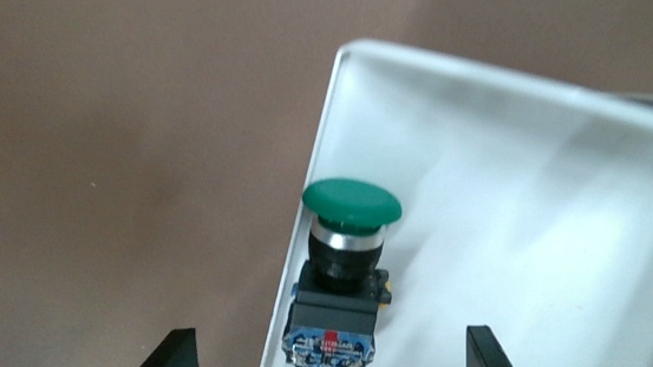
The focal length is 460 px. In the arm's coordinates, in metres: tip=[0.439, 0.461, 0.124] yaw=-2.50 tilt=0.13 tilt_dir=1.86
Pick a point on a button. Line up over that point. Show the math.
Button: at (341, 274)
Spot straight below the gripper: (336, 306)
Error right in the image: about 0.002 m
Error up in the image: about 0.015 m
Image right, in the arm's axes = (cos(yaw), sin(yaw)) = (cos(-2.50), sin(-2.50)) = (-0.801, -0.598)
Image up, in the arm's axes = (-sin(yaw), cos(yaw)) = (0.598, -0.801)
Move = error right * image right + error up * image up = 0.002 * (-0.801, -0.598) + 0.015 * (0.598, -0.801) = (0.007, -0.013) m
Goal = tip + move = (0.439, 0.461) + (0.007, -0.013) = (0.446, 0.448) m
Length of the move = sqrt(0.007^2 + (-0.013)^2) = 0.015 m
Already lined up (within 0.02 m)? 0.015 < 0.02, so yes
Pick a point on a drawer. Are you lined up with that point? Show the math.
Drawer: at (549, 238)
Spot straight below the gripper: (336, 306)
Error right in the image: about 0.095 m
Error up in the image: about 0.015 m
Image right, in the arm's axes = (cos(yaw), sin(yaw)) = (cos(-2.50), sin(-2.50)) = (-0.801, -0.598)
Image up, in the arm's axes = (-sin(yaw), cos(yaw)) = (0.598, -0.801)
Move = error right * image right + error up * image up = 0.095 * (-0.801, -0.598) + 0.015 * (0.598, -0.801) = (-0.067, -0.069) m
Goal = tip + move = (0.439, 0.461) + (-0.067, -0.069) = (0.372, 0.392) m
Length of the move = sqrt((-0.067)^2 + (-0.069)^2) = 0.096 m
Lined up (within 0.02 m)? 0.096 >= 0.02, so no
